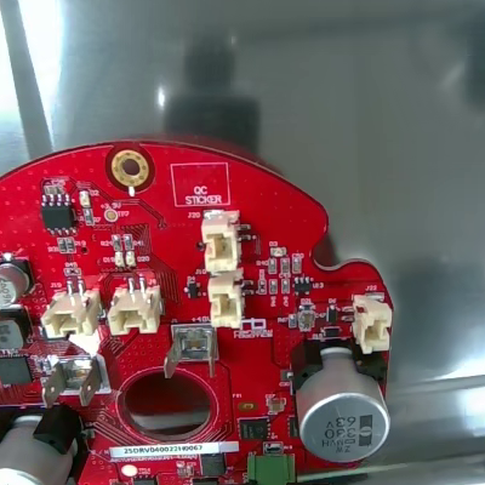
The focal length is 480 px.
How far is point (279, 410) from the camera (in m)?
0.11
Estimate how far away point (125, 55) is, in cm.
9.4
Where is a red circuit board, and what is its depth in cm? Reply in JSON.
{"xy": [280, 233], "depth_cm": 9.3}
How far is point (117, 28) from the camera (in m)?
0.09
